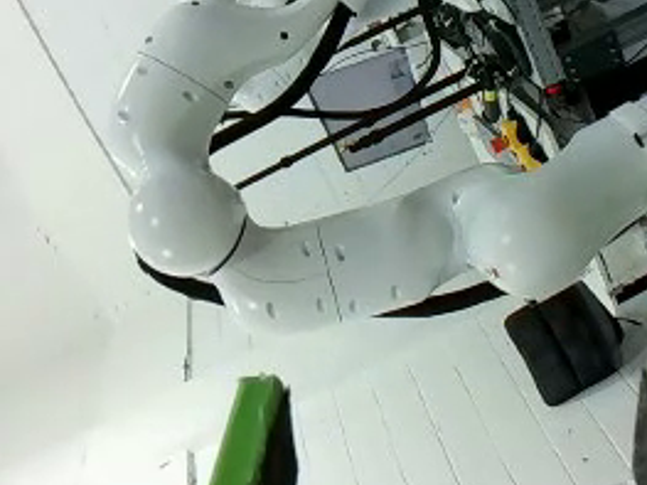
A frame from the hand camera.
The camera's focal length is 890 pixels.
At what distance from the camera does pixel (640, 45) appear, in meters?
I'd estimate 2.194 meters.
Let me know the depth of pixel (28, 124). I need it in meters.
Somewhere near 4.340 meters.
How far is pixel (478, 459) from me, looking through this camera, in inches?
Looks like 122.2 inches.
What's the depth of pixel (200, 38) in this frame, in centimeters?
About 87.9 centimeters from the camera.
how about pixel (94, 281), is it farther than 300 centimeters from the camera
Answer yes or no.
yes
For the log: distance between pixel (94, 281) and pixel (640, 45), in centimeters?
About 340.4 centimeters apart.
